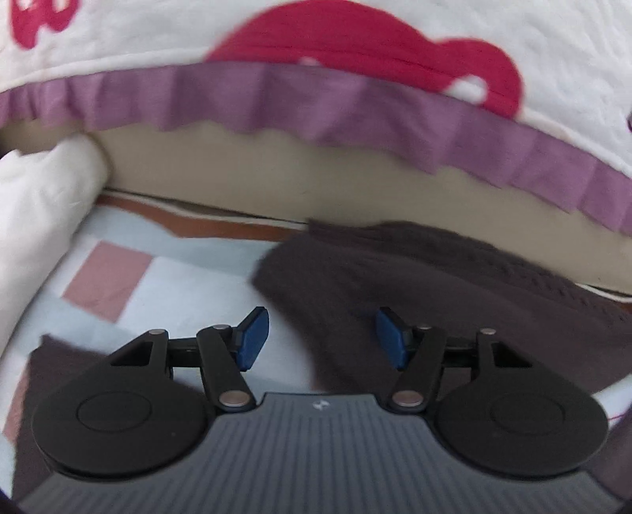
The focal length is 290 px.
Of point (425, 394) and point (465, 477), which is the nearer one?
point (465, 477)

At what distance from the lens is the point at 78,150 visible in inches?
7.38

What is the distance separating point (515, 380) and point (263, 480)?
0.216 feet

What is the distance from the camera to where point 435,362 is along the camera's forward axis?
7.8 centimetres

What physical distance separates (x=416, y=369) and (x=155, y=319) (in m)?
0.194

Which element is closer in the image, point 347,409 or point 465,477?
point 465,477

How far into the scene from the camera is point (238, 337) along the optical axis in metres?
0.104

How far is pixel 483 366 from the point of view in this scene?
71 millimetres

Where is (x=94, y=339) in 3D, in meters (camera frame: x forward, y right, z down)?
(0.177, -0.178, 0.065)

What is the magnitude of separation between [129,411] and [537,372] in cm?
10.6

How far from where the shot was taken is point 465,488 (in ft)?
0.115

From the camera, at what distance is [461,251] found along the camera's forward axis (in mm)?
218

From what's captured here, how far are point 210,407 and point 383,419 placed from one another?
40 mm

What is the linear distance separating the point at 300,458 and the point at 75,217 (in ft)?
0.906

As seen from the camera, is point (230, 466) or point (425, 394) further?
point (425, 394)

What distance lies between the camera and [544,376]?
0.060 metres

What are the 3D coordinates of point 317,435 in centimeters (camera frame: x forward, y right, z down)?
(5.2, 0.0, 3.6)

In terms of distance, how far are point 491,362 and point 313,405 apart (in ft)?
0.175

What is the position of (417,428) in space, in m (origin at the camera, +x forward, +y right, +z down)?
(0.053, 0.021, 0.036)

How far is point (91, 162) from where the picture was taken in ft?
0.662

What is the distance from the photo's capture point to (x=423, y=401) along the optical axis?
2.39 inches
